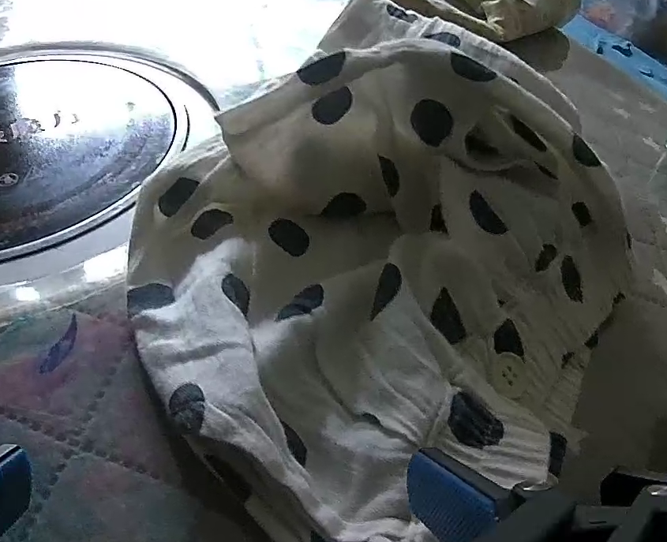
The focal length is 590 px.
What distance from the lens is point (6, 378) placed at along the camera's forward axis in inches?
7.27

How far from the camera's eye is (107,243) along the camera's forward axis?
0.808ft

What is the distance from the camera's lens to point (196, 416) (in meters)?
0.162

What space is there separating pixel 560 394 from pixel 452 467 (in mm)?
121

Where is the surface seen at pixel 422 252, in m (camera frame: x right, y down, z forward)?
(0.032, -0.007, 0.212)

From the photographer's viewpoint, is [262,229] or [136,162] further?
[136,162]

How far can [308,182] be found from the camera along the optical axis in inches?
10.07

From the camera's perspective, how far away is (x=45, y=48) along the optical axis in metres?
0.399

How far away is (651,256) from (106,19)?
1.476ft

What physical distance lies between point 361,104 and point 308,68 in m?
0.031

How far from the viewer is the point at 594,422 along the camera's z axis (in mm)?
217

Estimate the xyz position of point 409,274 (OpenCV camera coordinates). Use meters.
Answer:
(0.027, 0.001, 0.205)

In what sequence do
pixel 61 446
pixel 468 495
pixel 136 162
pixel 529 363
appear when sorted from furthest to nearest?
pixel 136 162, pixel 529 363, pixel 61 446, pixel 468 495

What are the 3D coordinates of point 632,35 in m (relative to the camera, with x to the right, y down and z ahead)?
(1.096, -0.832, 1.788)

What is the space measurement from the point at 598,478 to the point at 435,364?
8.6 centimetres

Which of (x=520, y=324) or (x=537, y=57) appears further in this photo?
(x=537, y=57)

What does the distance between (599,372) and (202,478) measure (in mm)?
172

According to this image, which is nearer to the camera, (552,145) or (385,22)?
(552,145)

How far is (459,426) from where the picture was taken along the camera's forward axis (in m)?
0.167

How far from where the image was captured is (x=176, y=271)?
22.7cm

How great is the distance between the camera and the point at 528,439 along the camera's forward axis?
167 millimetres

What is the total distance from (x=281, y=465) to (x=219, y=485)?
2.9 centimetres

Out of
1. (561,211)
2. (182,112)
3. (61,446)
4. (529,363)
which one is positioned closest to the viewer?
(61,446)
